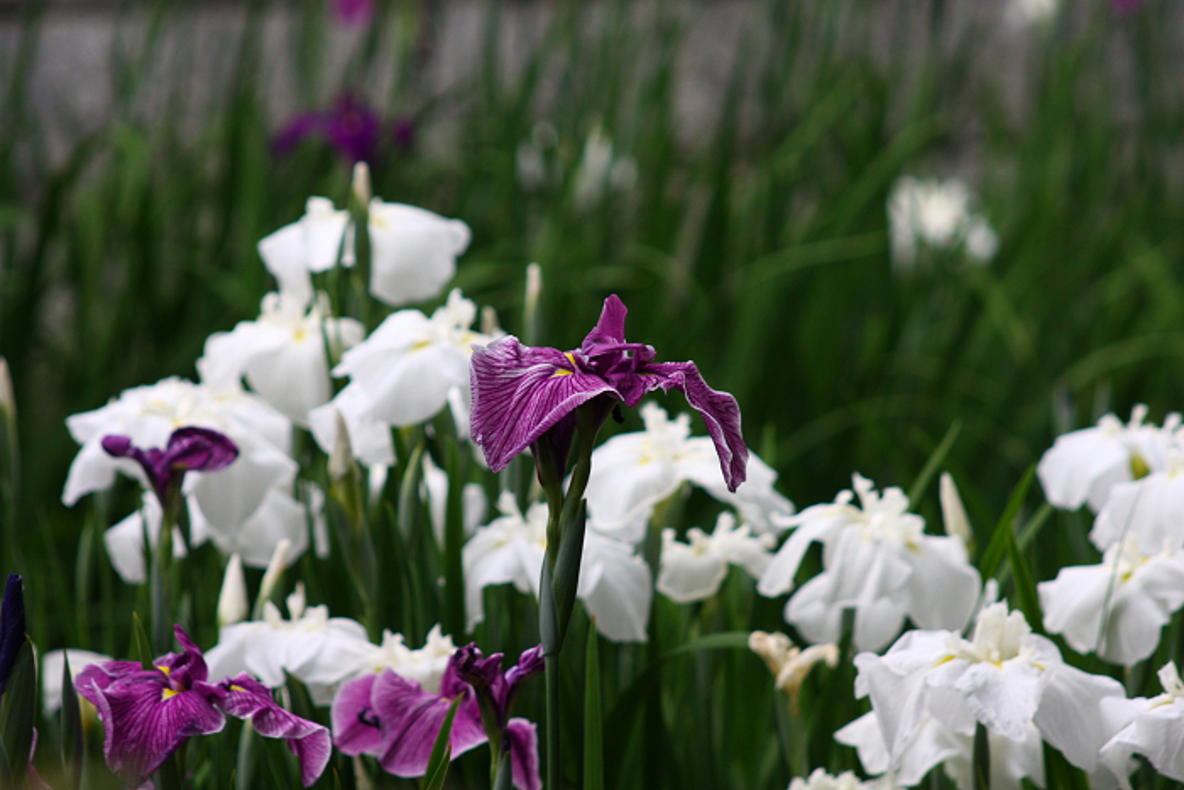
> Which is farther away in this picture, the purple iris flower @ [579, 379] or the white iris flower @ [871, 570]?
The white iris flower is the farther one.
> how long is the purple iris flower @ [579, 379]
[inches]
5.0 in end to end.
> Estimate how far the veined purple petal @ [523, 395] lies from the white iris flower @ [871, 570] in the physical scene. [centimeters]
Looks like 31.4 cm.
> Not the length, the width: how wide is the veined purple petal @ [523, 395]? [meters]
About 0.058 m across.
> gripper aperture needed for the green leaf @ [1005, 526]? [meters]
0.014 m or so.
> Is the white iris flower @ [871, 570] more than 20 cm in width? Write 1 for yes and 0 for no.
0
